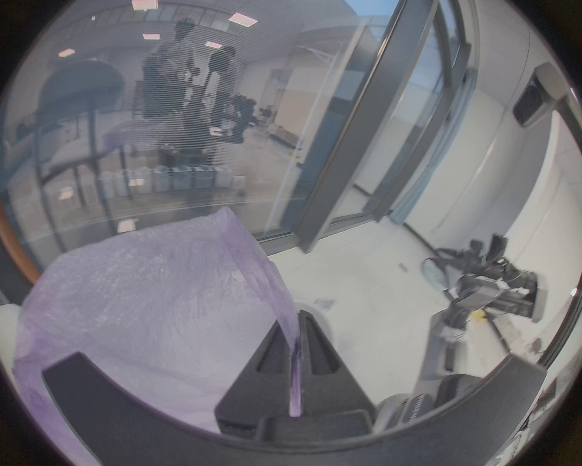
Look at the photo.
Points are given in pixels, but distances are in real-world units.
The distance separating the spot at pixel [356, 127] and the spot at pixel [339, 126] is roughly 81 millimeters.
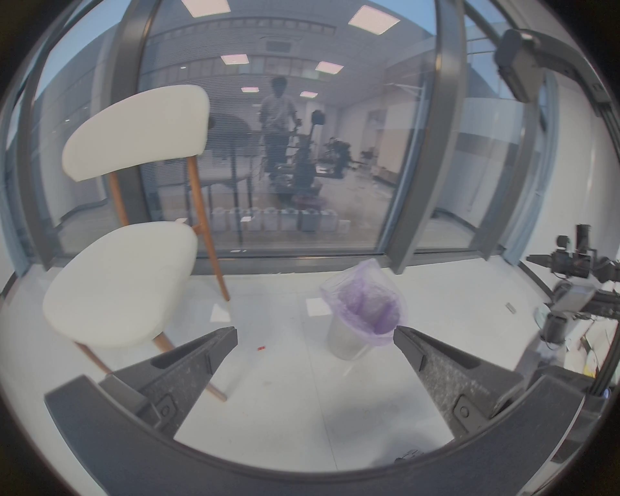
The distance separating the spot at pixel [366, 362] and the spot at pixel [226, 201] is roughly 942 millimeters.
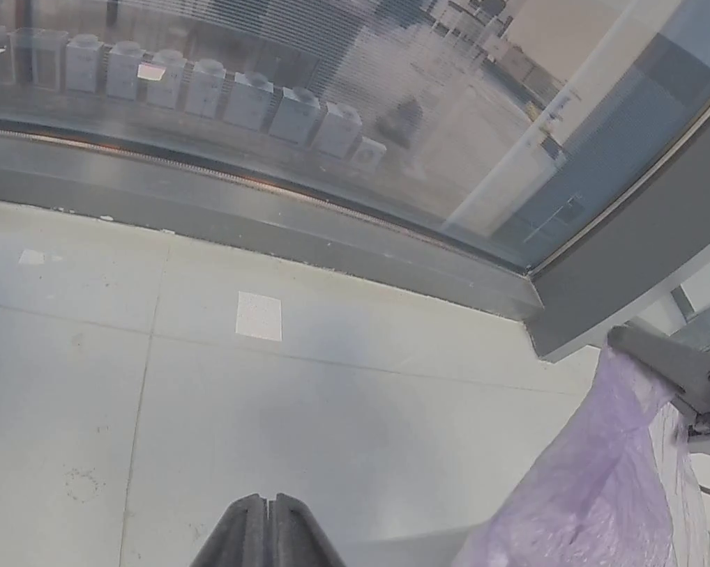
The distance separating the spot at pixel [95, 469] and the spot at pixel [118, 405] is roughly 60 millimeters.
